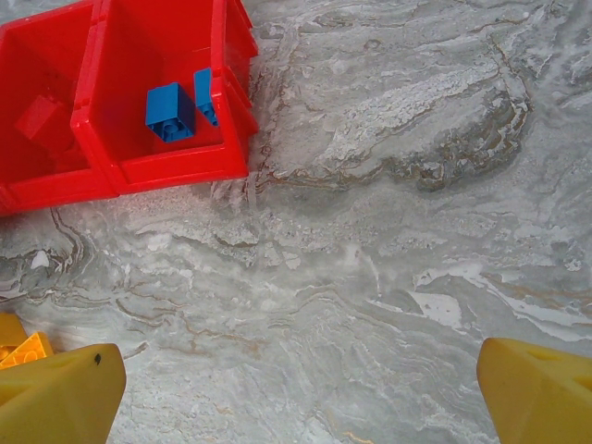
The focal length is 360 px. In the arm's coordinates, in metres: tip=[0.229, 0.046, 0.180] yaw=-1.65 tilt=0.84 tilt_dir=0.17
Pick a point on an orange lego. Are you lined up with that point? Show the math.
Orange lego: at (35, 349)
Where the gripper would land if lowered straight down: (367, 357)
Offset right in the image ≈ -0.266 m
Offset up in the image ≈ 0.010 m
Image right, in the arm's axes = (cos(yaw), sin(yaw)) = (cos(-1.65), sin(-1.65)) = (-0.079, -0.997)
Image up, in the arm's axes = (-sin(yaw), cos(yaw)) = (0.997, -0.079)
Move = offset right × image right + offset up × image up = -0.266 × (-0.079, -0.997) + 0.010 × (0.997, -0.079) = (0.031, 0.264) m
Goal = tip + move = (0.229, 0.046) + (0.031, 0.264) = (0.260, 0.310) m
Distance to move = √(0.031² + 0.264²) = 0.266 m
Lined up (within 0.02 m)? 0.266 ≥ 0.02, so no
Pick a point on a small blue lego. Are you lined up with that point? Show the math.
Small blue lego: at (169, 105)
Where the gripper would land if lowered straight down: (367, 357)
Offset right in the image ≈ -0.151 m
Offset up in the image ≈ 0.211 m
Image right, in the arm's axes = (cos(yaw), sin(yaw)) = (cos(-1.65), sin(-1.65)) = (-0.079, -0.997)
Image up, in the arm's axes = (-sin(yaw), cos(yaw)) = (0.997, -0.079)
Move = offset right × image right + offset up × image up = -0.151 × (-0.079, -0.997) + 0.211 × (0.997, -0.079) = (0.222, 0.134) m
Goal = tip + move = (0.229, 0.046) + (0.222, 0.134) = (0.451, 0.180) m
Distance to move = √(0.222² + 0.134²) = 0.259 m
Lined up (within 0.02 m)? 0.259 ≥ 0.02, so no
